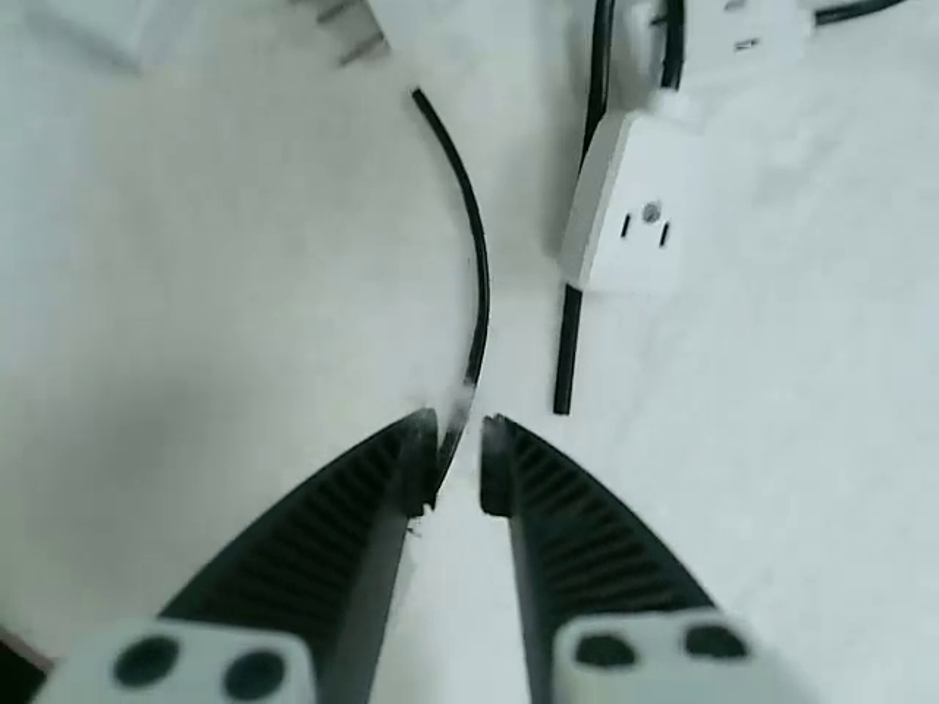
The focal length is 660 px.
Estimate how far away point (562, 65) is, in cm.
20.3
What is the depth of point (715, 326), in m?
0.211
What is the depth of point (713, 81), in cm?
18.9
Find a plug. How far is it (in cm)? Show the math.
Pixel: (640, 189)
Edge pixels: (614, 290), (665, 91)
Apparent size = √((665 − 614)² + (290 − 91)²) = 205 px
Physical size ≈ 5.5 cm
Depth = focal length × physical size / apparent size = 660 × 5.5 / 205 = 17.7 cm
